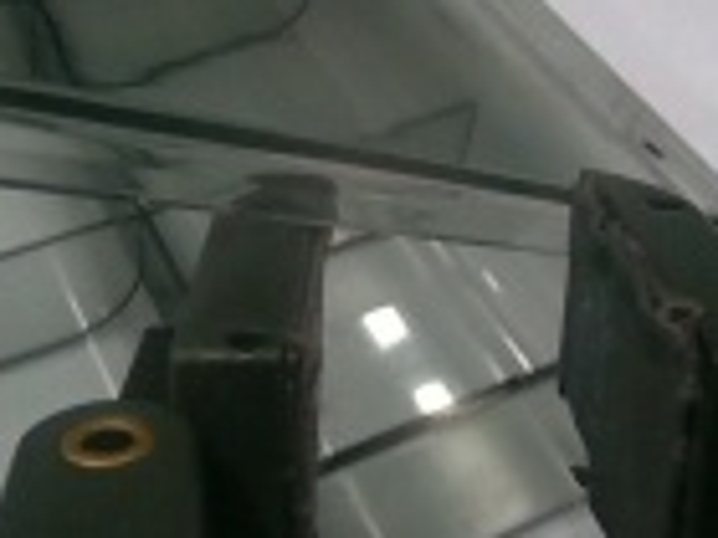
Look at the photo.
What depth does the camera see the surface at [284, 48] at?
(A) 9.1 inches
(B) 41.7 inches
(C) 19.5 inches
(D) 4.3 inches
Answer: A
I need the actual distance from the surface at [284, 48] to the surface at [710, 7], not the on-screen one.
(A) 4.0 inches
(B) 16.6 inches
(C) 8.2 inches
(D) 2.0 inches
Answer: A
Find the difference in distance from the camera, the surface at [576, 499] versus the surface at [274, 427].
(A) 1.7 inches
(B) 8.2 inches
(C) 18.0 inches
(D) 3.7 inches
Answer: D
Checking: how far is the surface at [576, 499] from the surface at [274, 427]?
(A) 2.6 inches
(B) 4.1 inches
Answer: B
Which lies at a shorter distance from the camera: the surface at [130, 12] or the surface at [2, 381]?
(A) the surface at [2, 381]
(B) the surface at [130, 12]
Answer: A
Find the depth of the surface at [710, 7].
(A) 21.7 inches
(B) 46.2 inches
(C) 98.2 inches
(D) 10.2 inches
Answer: D
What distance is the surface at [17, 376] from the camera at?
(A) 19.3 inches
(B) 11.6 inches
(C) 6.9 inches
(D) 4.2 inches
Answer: C
